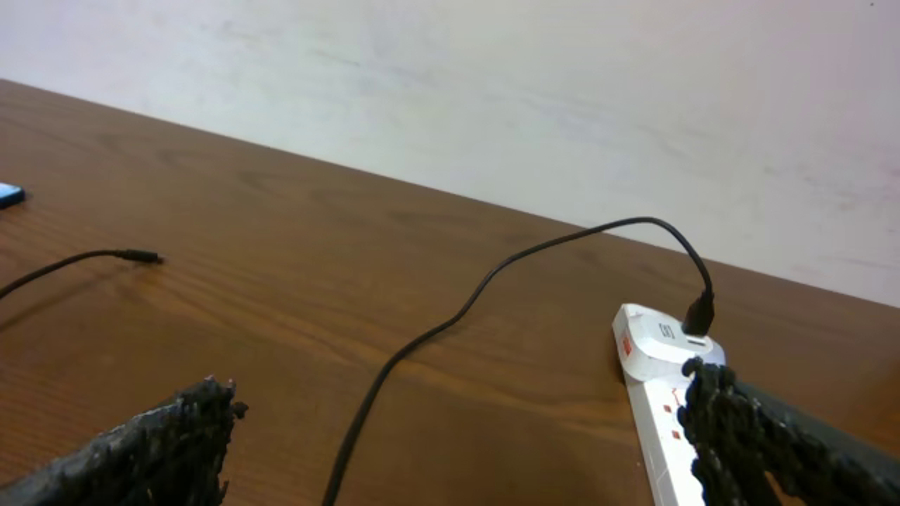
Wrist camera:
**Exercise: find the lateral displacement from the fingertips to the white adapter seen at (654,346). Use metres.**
right: 0.149 metres

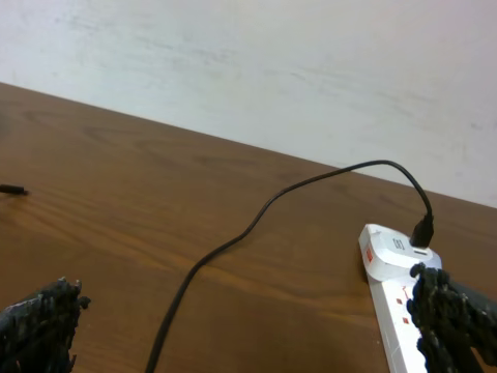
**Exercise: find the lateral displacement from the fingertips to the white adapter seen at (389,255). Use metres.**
right: 0.149 metres

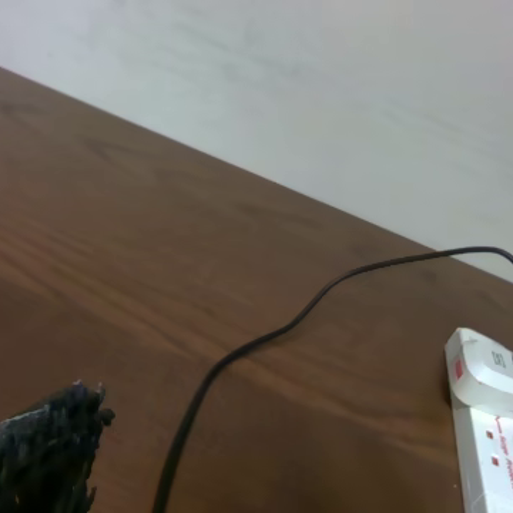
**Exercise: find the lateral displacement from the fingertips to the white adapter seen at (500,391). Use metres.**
right: 0.129 metres

